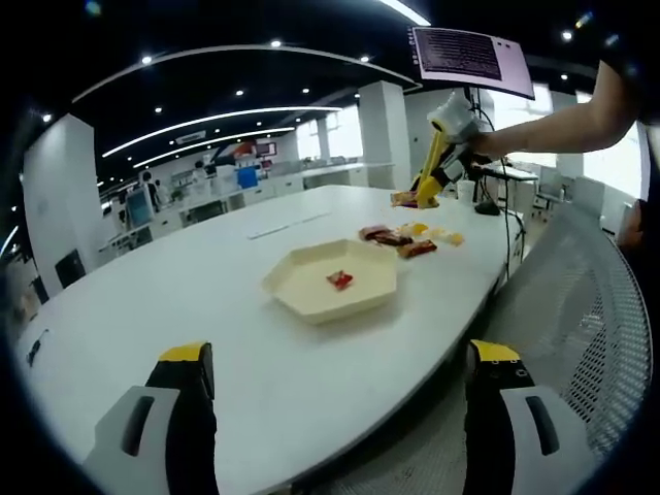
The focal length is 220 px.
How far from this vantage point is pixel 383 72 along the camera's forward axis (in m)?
3.13

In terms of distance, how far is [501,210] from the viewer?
0.61 metres

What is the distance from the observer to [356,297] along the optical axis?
30.7 cm

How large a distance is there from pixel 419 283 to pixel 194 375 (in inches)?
12.73

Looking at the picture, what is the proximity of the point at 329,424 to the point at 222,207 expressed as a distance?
11.291 ft

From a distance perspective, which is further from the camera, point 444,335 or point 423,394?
point 444,335

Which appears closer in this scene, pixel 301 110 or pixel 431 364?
pixel 431 364

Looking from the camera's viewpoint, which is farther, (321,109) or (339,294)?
(321,109)

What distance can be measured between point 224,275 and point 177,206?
2.35m

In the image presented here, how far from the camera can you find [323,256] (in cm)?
42.1

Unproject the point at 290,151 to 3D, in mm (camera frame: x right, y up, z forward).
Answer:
(-1314, 2701, 5388)

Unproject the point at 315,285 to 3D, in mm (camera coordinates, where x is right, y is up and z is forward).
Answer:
(-38, -56, 348)

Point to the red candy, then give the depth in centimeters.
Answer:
(338, 278), 34.0 centimeters

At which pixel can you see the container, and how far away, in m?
(299, 299), 0.314 m

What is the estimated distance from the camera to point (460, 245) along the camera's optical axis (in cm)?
42.1

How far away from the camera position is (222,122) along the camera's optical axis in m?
4.48

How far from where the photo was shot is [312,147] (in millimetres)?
5378

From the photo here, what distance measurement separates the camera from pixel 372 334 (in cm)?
24.4

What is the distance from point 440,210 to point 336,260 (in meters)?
0.44
